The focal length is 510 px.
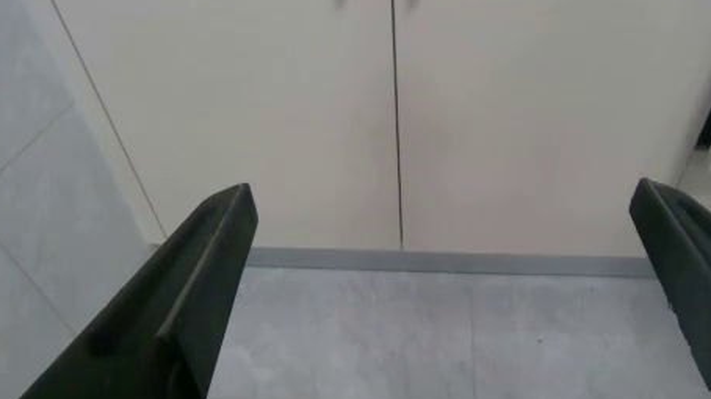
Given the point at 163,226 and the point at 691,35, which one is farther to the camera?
the point at 163,226

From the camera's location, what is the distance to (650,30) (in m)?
0.579

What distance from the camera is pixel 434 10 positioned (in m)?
0.602

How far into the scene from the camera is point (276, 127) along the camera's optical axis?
74.7 centimetres

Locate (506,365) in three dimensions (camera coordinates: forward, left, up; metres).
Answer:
(0.834, -0.258, -0.282)

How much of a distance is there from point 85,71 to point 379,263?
0.586 m

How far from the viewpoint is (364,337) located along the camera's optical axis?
0.911 metres

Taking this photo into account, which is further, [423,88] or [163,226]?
[163,226]

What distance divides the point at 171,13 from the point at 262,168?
247 mm

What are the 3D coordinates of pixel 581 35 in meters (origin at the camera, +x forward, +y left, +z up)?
(0.596, -0.274, 0.199)

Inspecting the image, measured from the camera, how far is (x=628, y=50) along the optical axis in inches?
23.57

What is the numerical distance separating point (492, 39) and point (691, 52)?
246 millimetres

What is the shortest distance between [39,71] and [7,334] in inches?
12.86

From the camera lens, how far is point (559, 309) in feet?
2.973

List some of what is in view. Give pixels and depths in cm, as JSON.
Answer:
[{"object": "double cabinet doors", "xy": [386, 27], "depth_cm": 62.6}]

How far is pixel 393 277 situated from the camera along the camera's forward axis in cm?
100.3

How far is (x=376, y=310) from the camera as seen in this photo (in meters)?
0.952

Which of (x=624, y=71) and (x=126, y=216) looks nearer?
(x=624, y=71)
